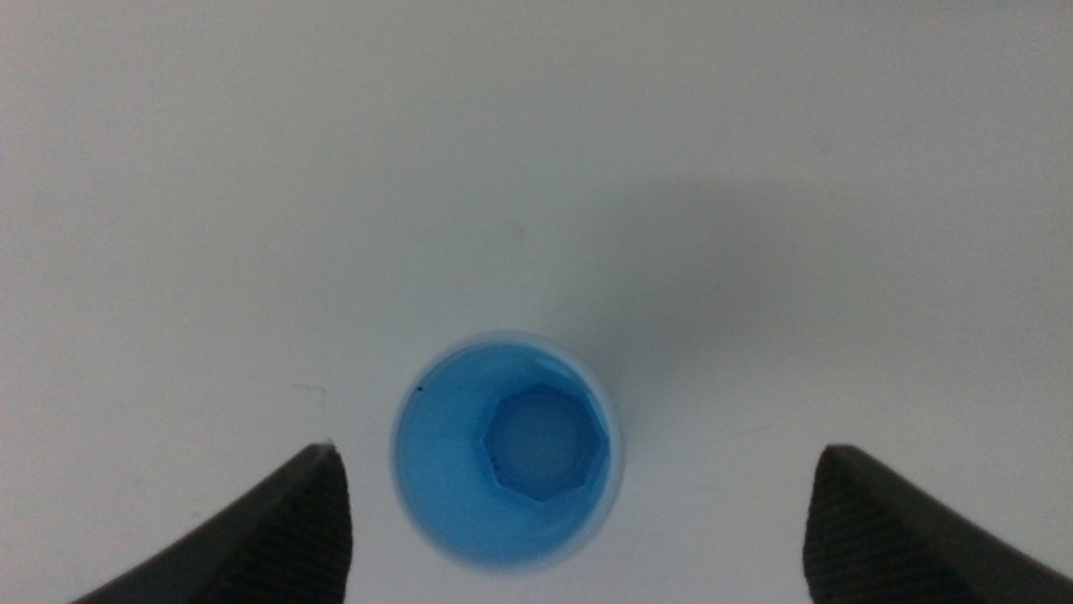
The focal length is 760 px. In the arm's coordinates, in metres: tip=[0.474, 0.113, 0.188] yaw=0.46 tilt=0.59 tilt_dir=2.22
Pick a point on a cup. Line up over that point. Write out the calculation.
Cup: at (508, 453)
Spot straight below the gripper: (609, 493)
Gap right in the image: about -0.040 m
Gap up in the image: about 0.016 m
Image right, in the arm's axes = (cos(yaw), sin(yaw)) = (cos(0.46), sin(0.46)) = (0.896, 0.444)
Image up, in the arm's axes = (-sin(yaw), cos(yaw)) = (-0.444, 0.896)
Move = gap right * image right + gap up * image up = -0.040 * (0.896, 0.444) + 0.016 * (-0.444, 0.896) = (-0.043, -0.003) m
Goal = tip + move = (0.474, 0.113) + (-0.043, -0.003) = (0.431, 0.110) m
Distance to move = sqrt((-0.043)^2 + (-0.003)^2) = 0.043 m
Lined up before moving (within 0.02 m)? 0.043 >= 0.02, so no
